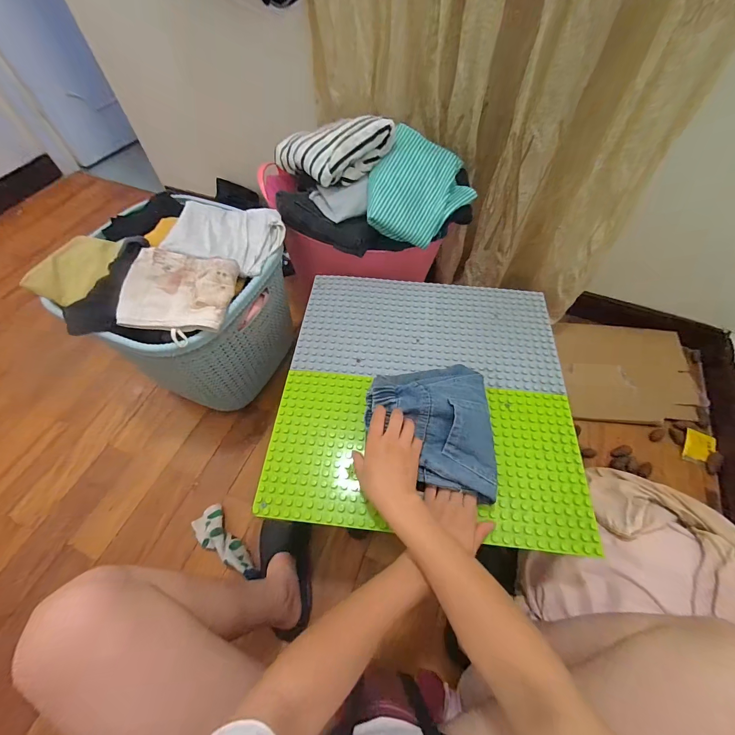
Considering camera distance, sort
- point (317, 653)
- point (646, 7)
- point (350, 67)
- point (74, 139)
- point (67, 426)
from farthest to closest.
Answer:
point (74, 139) > point (67, 426) > point (350, 67) > point (646, 7) > point (317, 653)

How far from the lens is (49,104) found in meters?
1.321

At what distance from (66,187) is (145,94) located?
750 mm

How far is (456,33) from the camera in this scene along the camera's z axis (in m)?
0.604

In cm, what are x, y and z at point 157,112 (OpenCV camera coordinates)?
(-64.4, -78.3, 100.8)

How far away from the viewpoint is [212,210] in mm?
705

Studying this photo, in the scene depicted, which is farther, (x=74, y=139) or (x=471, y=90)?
(x=74, y=139)

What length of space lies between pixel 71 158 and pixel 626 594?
7.581 ft

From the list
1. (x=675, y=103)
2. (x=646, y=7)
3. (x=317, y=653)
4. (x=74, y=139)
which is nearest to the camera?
(x=317, y=653)

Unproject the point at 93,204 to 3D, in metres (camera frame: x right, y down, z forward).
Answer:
(-1.170, -0.696, 1.404)

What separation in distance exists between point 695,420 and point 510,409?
0.692m

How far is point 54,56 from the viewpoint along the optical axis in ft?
4.201

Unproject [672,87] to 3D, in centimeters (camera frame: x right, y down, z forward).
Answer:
(49.9, -45.8, 53.7)

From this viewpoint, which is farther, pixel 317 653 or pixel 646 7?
pixel 646 7

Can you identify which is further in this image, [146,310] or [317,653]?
[146,310]

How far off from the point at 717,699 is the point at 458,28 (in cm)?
99.1

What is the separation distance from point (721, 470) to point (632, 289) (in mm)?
646

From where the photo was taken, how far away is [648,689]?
0.352m

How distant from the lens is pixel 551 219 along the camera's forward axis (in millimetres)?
811

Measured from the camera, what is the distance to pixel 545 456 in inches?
20.91

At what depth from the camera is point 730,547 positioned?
52.2 centimetres

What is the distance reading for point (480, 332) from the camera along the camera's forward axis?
661mm

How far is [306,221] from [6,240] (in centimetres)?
134.5
